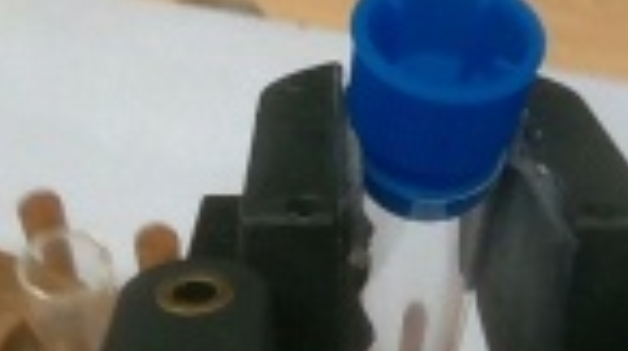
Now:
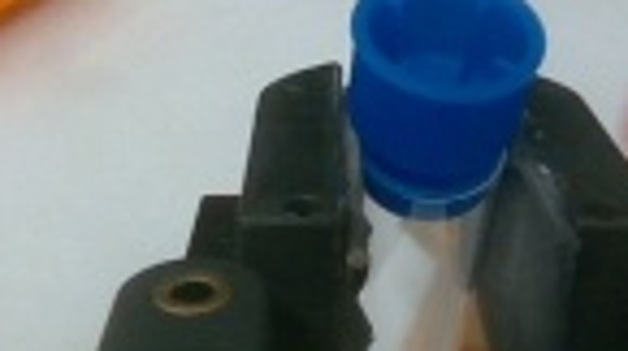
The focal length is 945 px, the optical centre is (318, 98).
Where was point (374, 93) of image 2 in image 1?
on the gripper
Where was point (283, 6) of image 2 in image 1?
out of view
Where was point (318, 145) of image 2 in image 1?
on the gripper
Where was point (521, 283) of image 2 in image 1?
on the gripper
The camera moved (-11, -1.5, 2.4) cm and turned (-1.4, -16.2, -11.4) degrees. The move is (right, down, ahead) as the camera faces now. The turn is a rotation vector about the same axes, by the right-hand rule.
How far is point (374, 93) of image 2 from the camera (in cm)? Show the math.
In image 1: it moves with the camera, so can't triangulate
Depth by eye ≈ 8.0 cm
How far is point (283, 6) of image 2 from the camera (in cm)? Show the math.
In image 1: out of view, so can't triangulate
Depth by eye ≈ 38.5 cm
